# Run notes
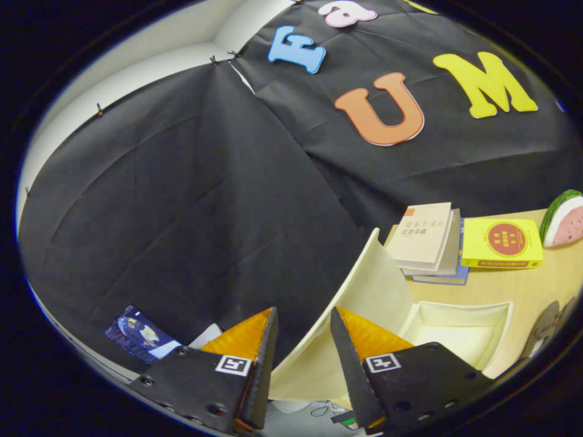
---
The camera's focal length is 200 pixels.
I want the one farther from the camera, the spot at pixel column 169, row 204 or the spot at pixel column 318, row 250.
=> the spot at pixel column 318, row 250
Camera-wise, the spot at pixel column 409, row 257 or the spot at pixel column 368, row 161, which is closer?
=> Looks like the spot at pixel column 409, row 257.
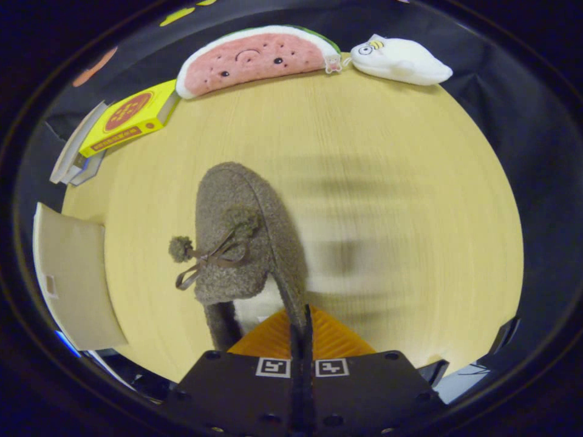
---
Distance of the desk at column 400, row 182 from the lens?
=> Looks like 19.4cm.
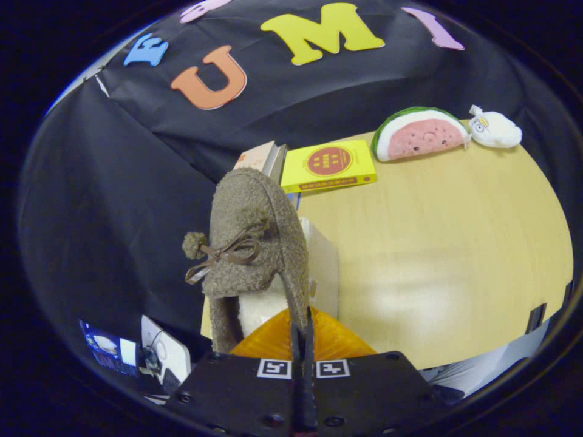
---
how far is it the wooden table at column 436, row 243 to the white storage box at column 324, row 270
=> Somewhere around 25.4cm.
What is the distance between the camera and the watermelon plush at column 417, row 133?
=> 39.6cm or so.
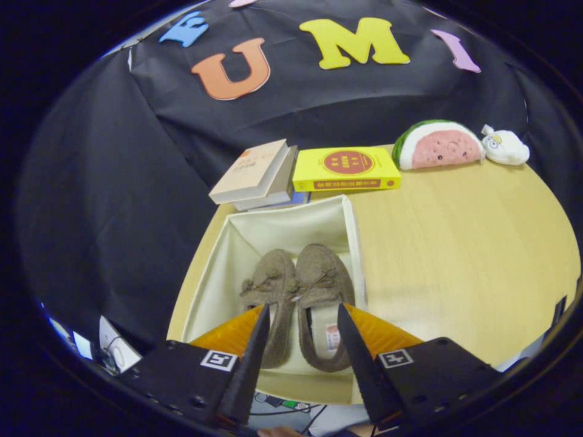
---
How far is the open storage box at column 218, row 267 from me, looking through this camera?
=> 25.0cm.
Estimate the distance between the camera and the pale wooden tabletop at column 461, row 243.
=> Depth: 27.0cm.
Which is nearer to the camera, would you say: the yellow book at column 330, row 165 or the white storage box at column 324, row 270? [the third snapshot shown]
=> The white storage box is closest.
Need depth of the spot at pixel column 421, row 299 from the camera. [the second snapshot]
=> The spot at pixel column 421, row 299 sits about 15.5cm away.
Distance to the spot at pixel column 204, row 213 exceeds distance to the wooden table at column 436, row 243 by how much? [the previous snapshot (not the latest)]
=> Depth difference is 75.1cm.
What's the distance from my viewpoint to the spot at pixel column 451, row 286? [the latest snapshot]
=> Approximately 22.3cm.
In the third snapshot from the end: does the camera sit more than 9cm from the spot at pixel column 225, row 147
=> Yes.
